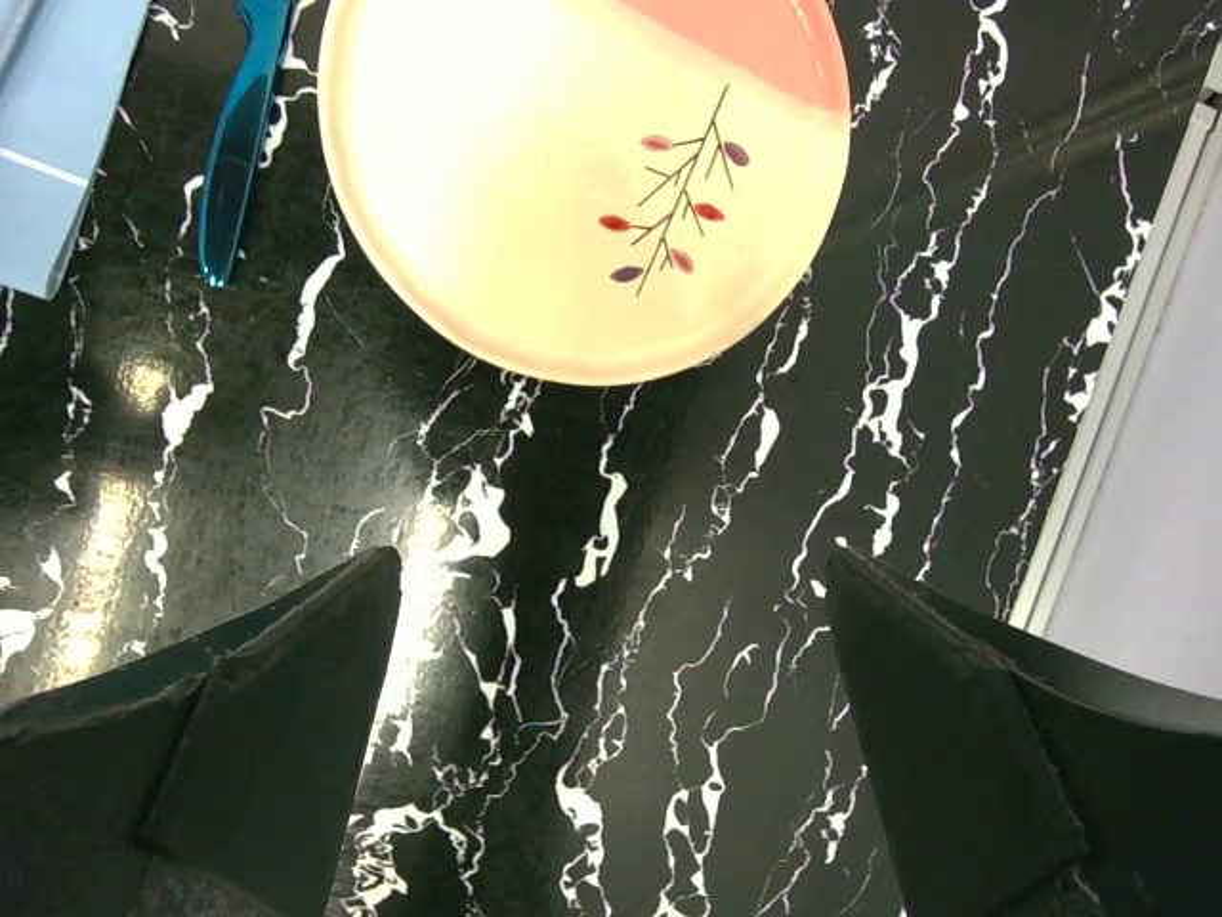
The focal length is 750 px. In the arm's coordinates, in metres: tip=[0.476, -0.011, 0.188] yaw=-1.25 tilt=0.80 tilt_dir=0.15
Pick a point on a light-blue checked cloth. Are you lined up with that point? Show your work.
Light-blue checked cloth: pixel (65, 62)
Going straight down, the gripper lands at: (546, 478)
Offset right in the image: about -0.174 m
Offset up in the image: about 0.158 m
Image right, in the arm's axes = (cos(yaw), sin(yaw)) = (cos(-1.25), sin(-1.25)) = (0.315, -0.949)
Image up, in the arm's axes = (-sin(yaw), cos(yaw)) = (0.949, 0.315)
Move = offset right * image right + offset up * image up = -0.174 * (0.315, -0.949) + 0.158 * (0.949, 0.315) = (0.095, 0.215) m
New position = tip + move = (0.476, -0.011) + (0.095, 0.215) = (0.571, 0.204) m
Distance to move = sqrt(0.095^2 + 0.215^2) = 0.235 m
Lined up (within 0.02 m)? 0.235 >= 0.02, so no
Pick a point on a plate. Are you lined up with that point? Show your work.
Plate: pixel (592, 186)
Going straight down, the gripper lands at: (546, 478)
Offset right in the image: about 0.019 m
Offset up in the image: about 0.119 m
Image right, in the arm's axes = (cos(yaw), sin(yaw)) = (cos(-1.25), sin(-1.25)) = (0.315, -0.949)
Image up, in the arm's axes = (-sin(yaw), cos(yaw)) = (0.949, 0.315)
Move = offset right * image right + offset up * image up = 0.019 * (0.315, -0.949) + 0.119 * (0.949, 0.315) = (0.119, 0.019) m
New position = tip + move = (0.476, -0.011) + (0.119, 0.019) = (0.595, 0.008) m
Distance to move = sqrt(0.119^2 + 0.019^2) = 0.121 m
Lined up (within 0.02 m)? 0.121 >= 0.02, so no
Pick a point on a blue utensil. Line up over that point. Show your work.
Blue utensil: pixel (239, 134)
Going straight down, the gripper lands at: (546, 478)
Offset right in the image: about -0.116 m
Offset up in the image: about 0.136 m
Image right, in the arm's axes = (cos(yaw), sin(yaw)) = (cos(-1.25), sin(-1.25)) = (0.315, -0.949)
Image up, in the arm's axes = (-sin(yaw), cos(yaw)) = (0.949, 0.315)
Move = offset right * image right + offset up * image up = -0.116 * (0.315, -0.949) + 0.136 * (0.949, 0.315) = (0.093, 0.153) m
New position = tip + move = (0.476, -0.011) + (0.093, 0.153) = (0.569, 0.142) m
Distance to move = sqrt(0.093^2 + 0.153^2) = 0.179 m
Already lined up (within 0.02 m)? 0.179 >= 0.02, so no
